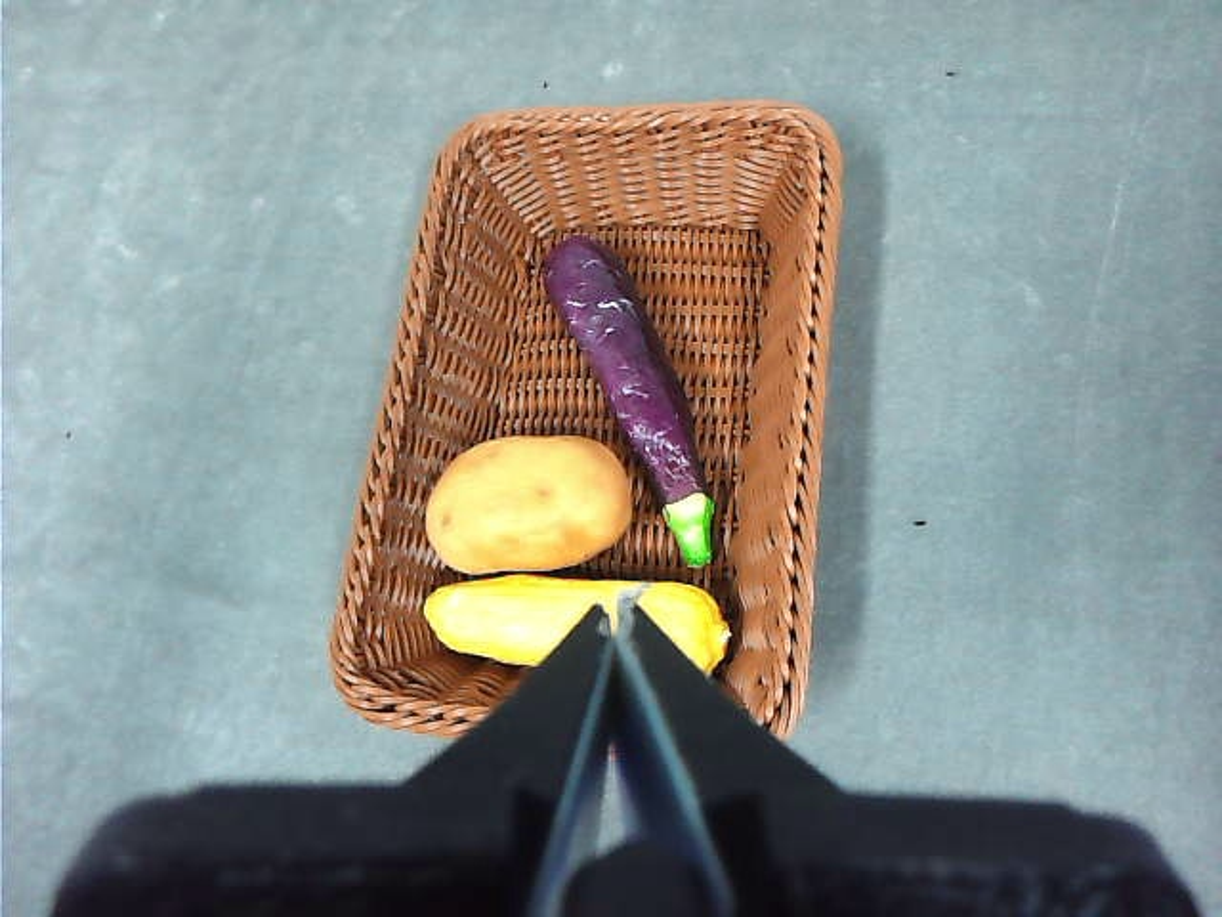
**What would a ruler say the eggplant is, lengthwise (meters)? No need to be exact. Format: JSON**
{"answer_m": 0.15}

**For a two-finger grasp, how wide is the eggplant (meters)? No need to be exact. Format: JSON**
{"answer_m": 0.03}

**Judging from the image, how far is the eggplant seen at (x=627, y=383) from the yellow vegetable seen at (x=535, y=619) (meters)? No need to be exact. Format: JSON**
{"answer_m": 0.11}

